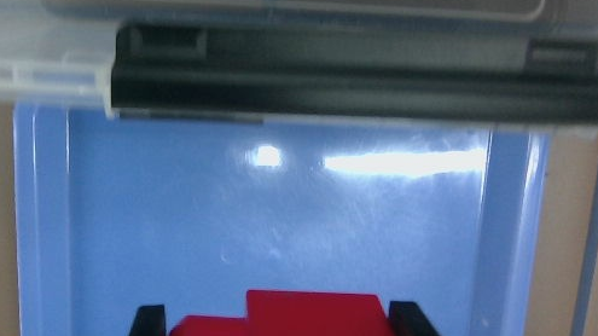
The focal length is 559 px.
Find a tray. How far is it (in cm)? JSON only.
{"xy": [266, 212], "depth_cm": 38.0}
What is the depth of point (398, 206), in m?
0.382
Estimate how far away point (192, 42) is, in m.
0.192
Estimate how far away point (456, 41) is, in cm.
19.7
